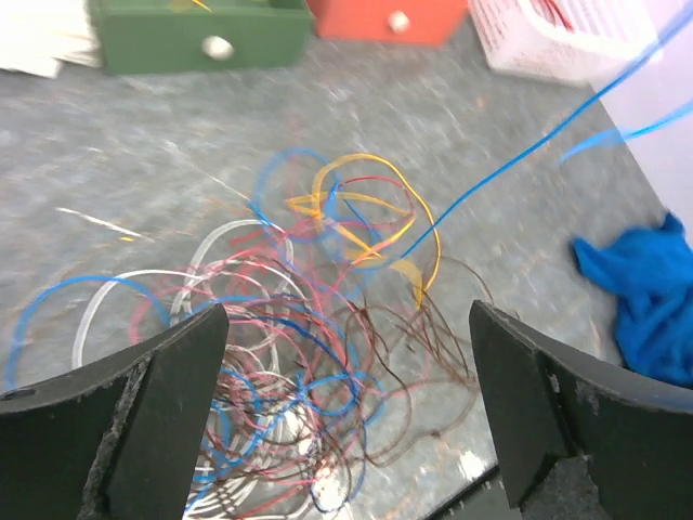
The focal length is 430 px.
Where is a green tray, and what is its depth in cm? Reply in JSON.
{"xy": [147, 35], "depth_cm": 34.1}
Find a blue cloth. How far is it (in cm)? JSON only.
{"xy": [645, 268], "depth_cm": 51.4}
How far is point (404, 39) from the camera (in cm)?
52.6
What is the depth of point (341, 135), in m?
0.444
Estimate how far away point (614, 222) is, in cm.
58.3
